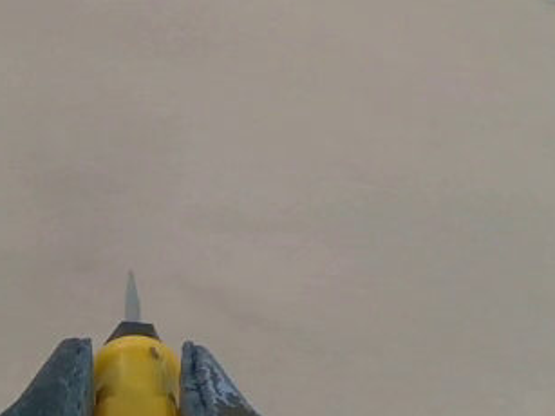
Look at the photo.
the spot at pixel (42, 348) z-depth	258 millimetres
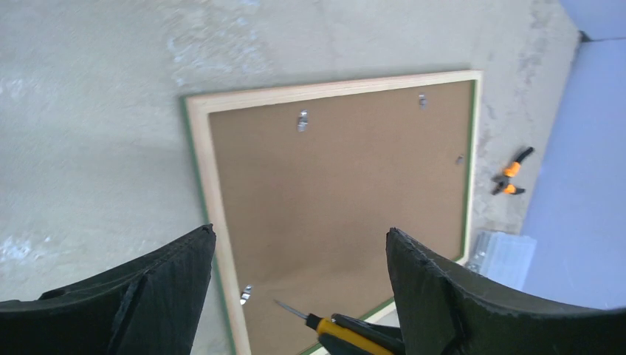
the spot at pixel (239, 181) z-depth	300 millimetres
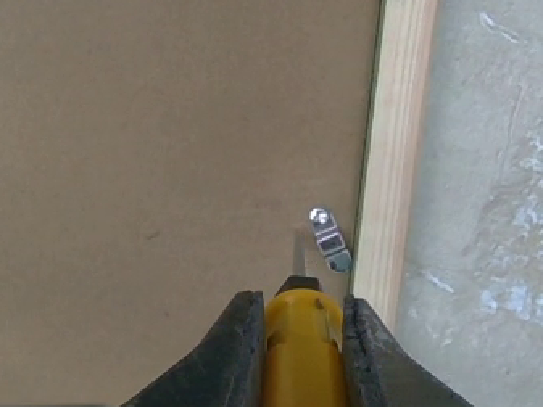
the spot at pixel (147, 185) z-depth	217 millimetres
